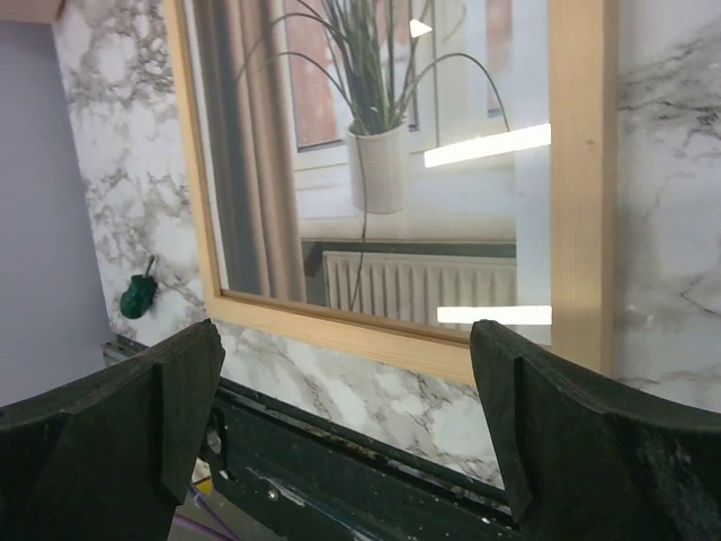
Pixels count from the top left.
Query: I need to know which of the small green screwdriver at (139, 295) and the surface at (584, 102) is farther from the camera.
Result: The small green screwdriver at (139, 295).
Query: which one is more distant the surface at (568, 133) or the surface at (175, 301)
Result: The surface at (175, 301).
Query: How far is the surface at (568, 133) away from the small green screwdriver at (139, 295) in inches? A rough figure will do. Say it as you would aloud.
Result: Twenty inches.
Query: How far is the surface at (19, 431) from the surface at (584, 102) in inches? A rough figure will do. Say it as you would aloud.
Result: Eight inches.
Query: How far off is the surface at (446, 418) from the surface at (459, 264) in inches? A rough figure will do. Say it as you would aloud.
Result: Four inches.
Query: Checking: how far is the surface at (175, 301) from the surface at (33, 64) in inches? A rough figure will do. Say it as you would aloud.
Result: Eighteen inches.
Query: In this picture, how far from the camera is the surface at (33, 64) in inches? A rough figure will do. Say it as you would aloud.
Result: Twenty-six inches.
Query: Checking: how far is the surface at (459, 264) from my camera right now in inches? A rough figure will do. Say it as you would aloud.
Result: Nine inches.
